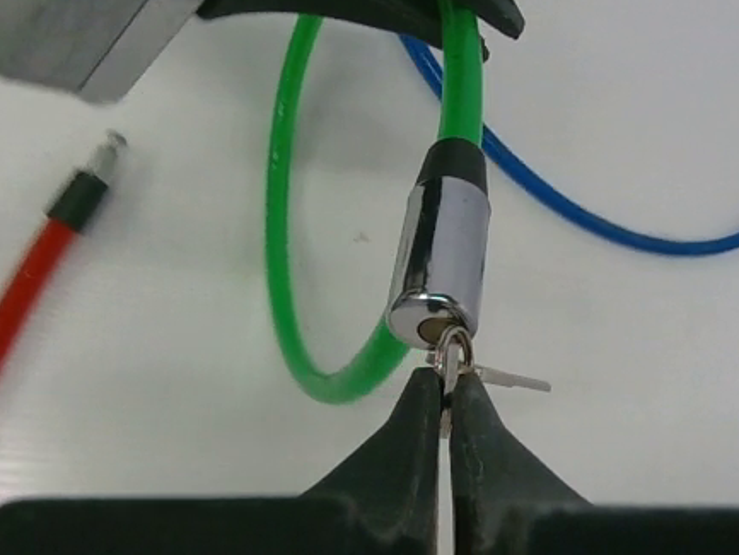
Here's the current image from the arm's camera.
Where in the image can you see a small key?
(x=448, y=356)
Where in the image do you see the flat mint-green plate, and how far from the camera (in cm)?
I don't see a flat mint-green plate.
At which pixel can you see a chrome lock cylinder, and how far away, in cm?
(x=444, y=255), 15.6 centimeters
